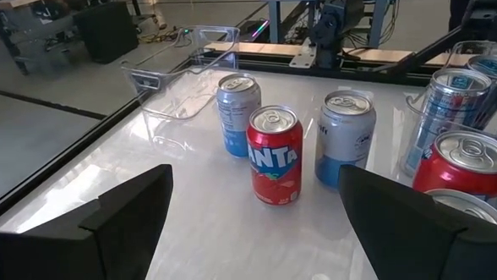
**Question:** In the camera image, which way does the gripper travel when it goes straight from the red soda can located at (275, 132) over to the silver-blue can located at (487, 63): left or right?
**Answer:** right

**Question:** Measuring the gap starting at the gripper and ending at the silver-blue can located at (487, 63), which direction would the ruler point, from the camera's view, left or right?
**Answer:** right

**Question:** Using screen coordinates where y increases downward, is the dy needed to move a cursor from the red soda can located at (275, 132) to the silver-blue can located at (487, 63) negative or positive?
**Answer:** negative

